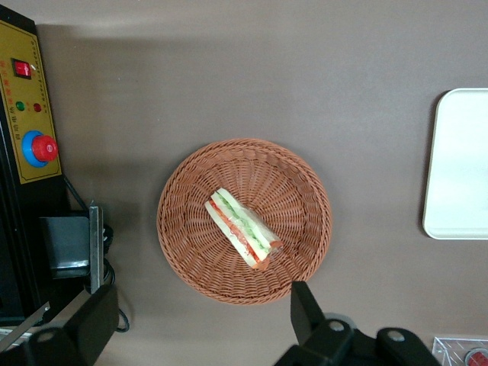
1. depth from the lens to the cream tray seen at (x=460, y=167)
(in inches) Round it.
20 in
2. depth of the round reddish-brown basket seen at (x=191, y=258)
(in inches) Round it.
21 in
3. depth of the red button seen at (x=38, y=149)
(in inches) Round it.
18 in
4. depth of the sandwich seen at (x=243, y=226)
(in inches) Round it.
18 in
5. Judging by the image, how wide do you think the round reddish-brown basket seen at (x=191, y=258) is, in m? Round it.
0.29 m
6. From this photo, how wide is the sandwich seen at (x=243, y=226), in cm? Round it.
6 cm
